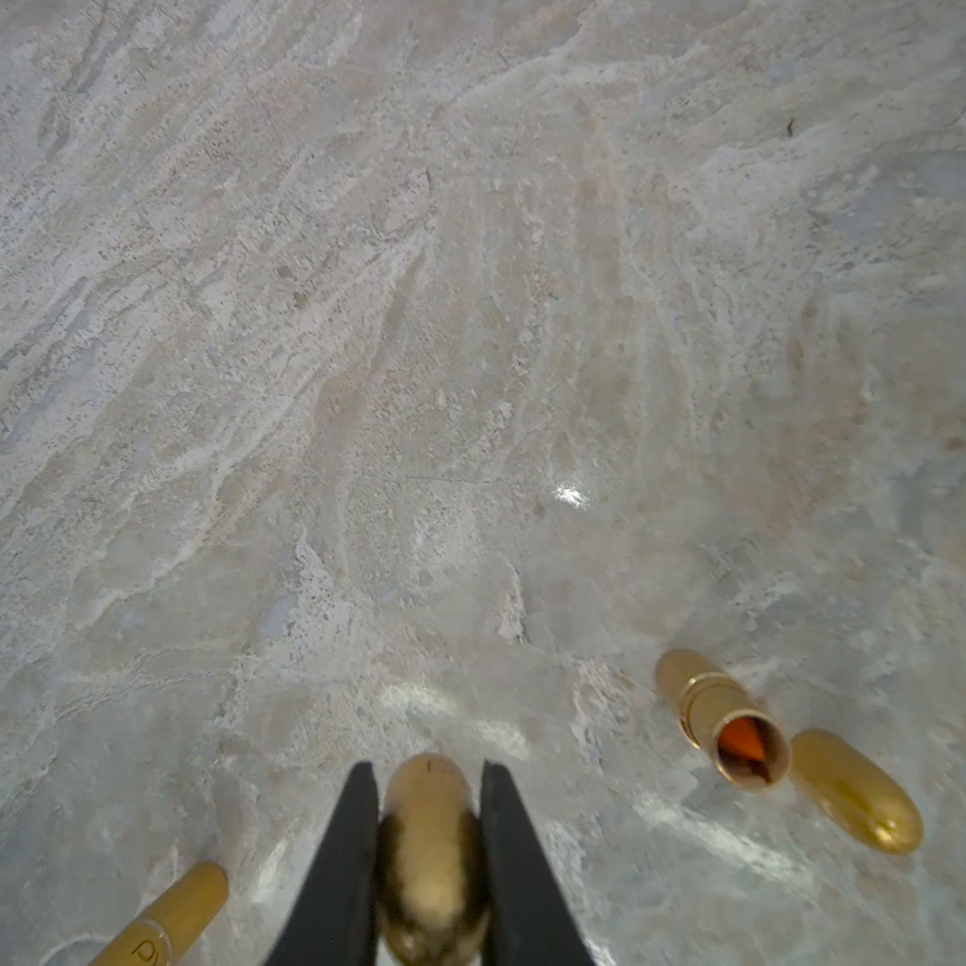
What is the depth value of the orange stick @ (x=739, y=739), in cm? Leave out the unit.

12.4

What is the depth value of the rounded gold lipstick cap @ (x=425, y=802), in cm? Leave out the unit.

8.2

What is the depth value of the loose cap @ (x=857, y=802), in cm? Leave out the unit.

13.7

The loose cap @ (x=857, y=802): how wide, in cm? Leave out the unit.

1.8

